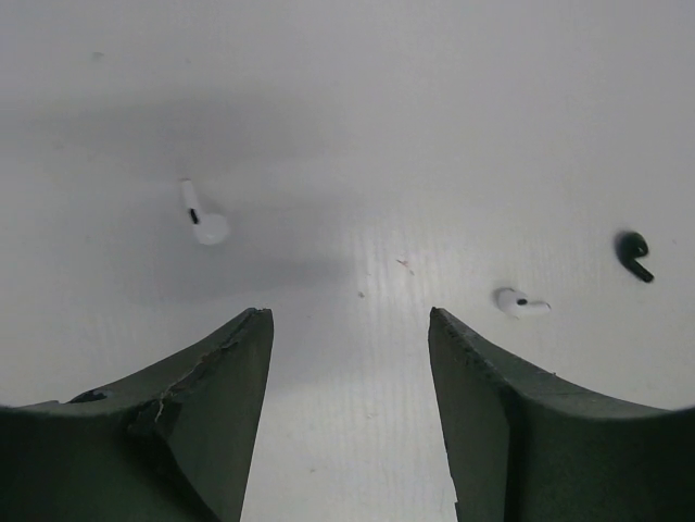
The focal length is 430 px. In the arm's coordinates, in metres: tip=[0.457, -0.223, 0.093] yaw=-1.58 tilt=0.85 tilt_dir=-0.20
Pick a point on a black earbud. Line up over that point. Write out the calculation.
Black earbud: at (631, 245)
Spot straight below the gripper: (320, 294)
Offset right in the image ~ 0.177 m
Offset up in the image ~ 0.026 m
Image right, in the arm's axes = (cos(yaw), sin(yaw)) = (cos(-1.58), sin(-1.58)) = (-0.009, -1.000)
Image up, in the arm's axes = (-sin(yaw), cos(yaw)) = (1.000, -0.009)
Move = offset right * image right + offset up * image up = 0.177 * (-0.009, -1.000) + 0.026 * (1.000, -0.009) = (0.024, -0.177) m
New position = tip + move = (0.457, -0.223) + (0.024, -0.177) = (0.481, -0.400) m
Length of the move = sqrt(0.024**2 + (-0.177)**2) = 0.179 m
Lined up already (within 0.02 m)? 0.179 >= 0.02, so no
